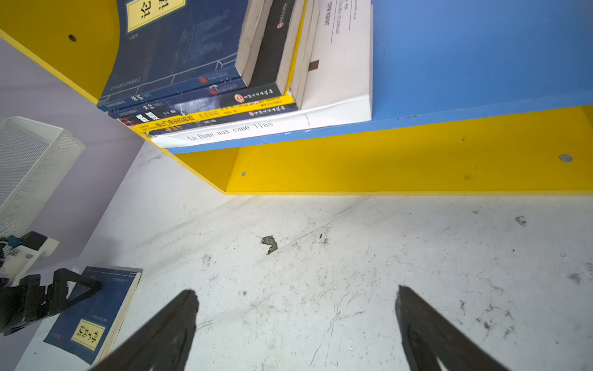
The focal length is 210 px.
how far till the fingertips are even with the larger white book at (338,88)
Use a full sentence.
Depth-wise, along the approach, the larger white book at (338,88) lies in front of the fingers by 0.130 m.
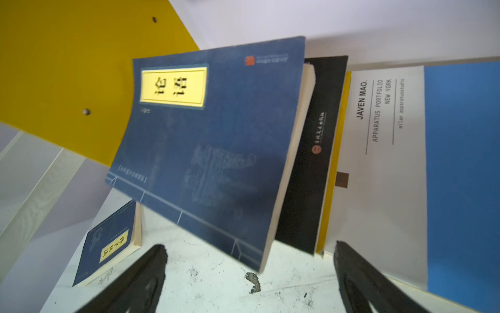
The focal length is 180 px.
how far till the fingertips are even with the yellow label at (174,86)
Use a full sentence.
Depth-wise, along the approach, the yellow label at (174,86) lies in front of the fingers by 0.110 m.
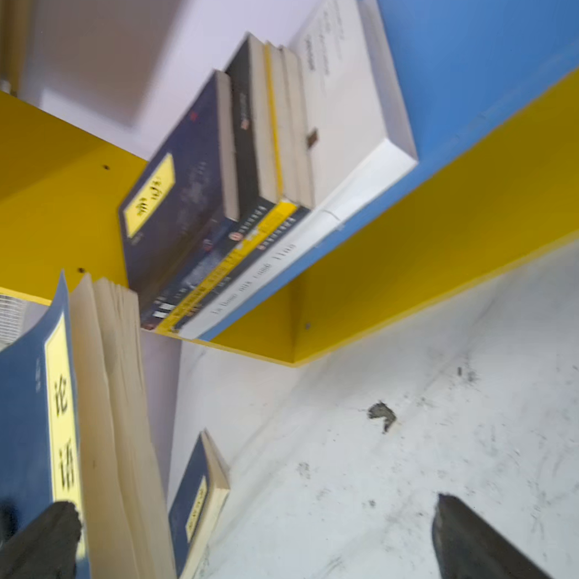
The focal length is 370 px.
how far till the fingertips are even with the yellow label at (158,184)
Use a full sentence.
Depth-wise, along the approach, the yellow label at (158,184) lies in front of the fingers by 0.285 m.
